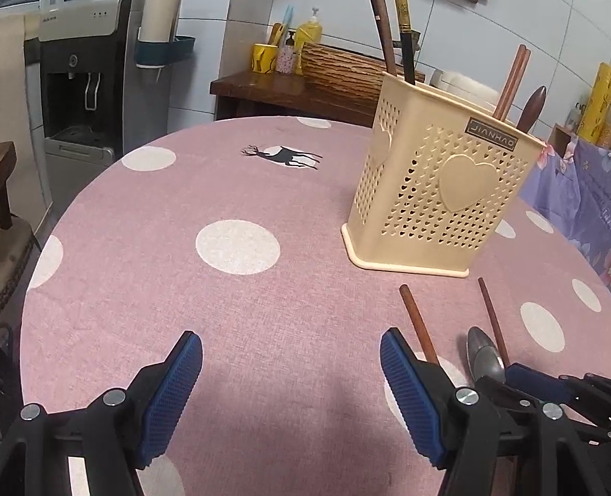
What is the true 3D distance from pixel x=141, y=349 to pixel x=216, y=74, in meters? Return JSON. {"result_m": 0.884}
Am I right that pixel x=372, y=103 is closer to the camera than pixel x=404, y=275, or not? Return JSON. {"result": false}
distance camera pixel x=462, y=260
[meters] Return JSON. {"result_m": 0.285}
Nearer to camera: pixel x=216, y=74, or pixel x=255, y=381? Return JSON. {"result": "pixel x=255, y=381"}
Need the camera-distance difference: pixel x=503, y=349 minus pixel x=141, y=349. [meters] Return JSON. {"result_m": 0.057}
Give me the direct distance from pixel x=372, y=103 to pixel x=503, y=349. [meters] Return JSON. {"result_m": 0.758}
